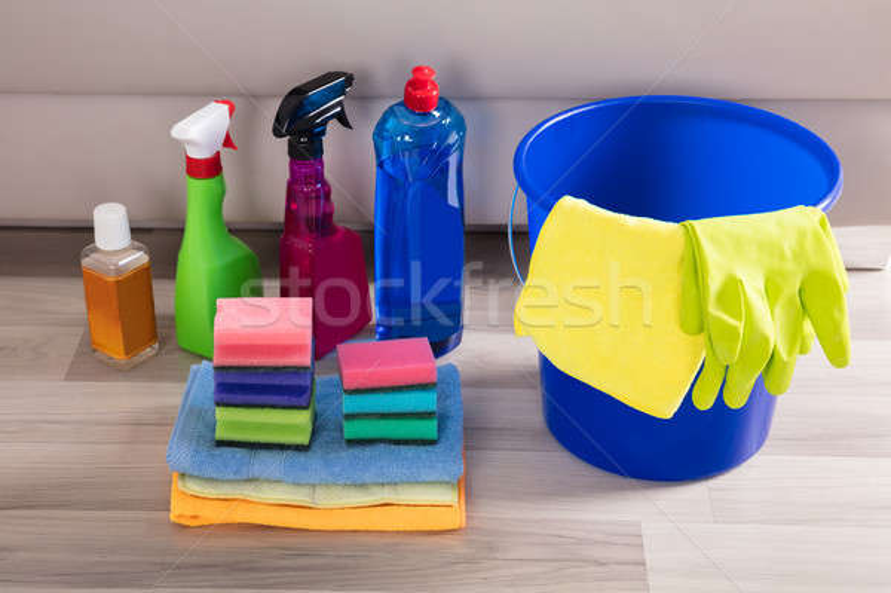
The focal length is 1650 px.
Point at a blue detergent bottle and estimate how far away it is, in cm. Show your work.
Position in the image: (419, 217)
Edge pixels: (419, 66), (434, 351)
Span in the image = sqrt((434 - 419)^2 + (351 - 66)^2) = 285 px
Real span: about 26.8 cm
Distance = focal length * real span / span in the image = 1650 * 26.8 / 285 = 155.2 cm
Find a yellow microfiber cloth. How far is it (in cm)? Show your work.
Position in the image: (317, 517)
Edge pixels: (171, 509), (465, 520)
Span in the image = sqrt((465 - 171)^2 + (520 - 509)^2) = 294 px
Real span: about 24.6 cm
Distance = focal length * real span / span in the image = 1650 * 24.6 / 294 = 138.1 cm
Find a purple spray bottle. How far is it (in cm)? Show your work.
Position in the image: (314, 217)
Edge pixels: (305, 83), (331, 348)
Span in the image = sqrt((331 - 305)^2 + (348 - 83)^2) = 266 px
Real span: about 25.0 cm
Distance = focal length * real span / span in the image = 1650 * 25.0 / 266 = 155.1 cm
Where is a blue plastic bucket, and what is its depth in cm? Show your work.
Position in the image: (668, 189)
Edge pixels: (645, 477), (683, 97)
Span in the image = sqrt((683 - 645)^2 + (477 - 97)^2) = 382 px
Real span: about 35.2 cm
Distance = focal length * real span / span in the image = 1650 * 35.2 / 382 = 152.0 cm
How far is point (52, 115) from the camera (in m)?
1.635
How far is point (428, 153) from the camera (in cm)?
152.5
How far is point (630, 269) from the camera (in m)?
1.304
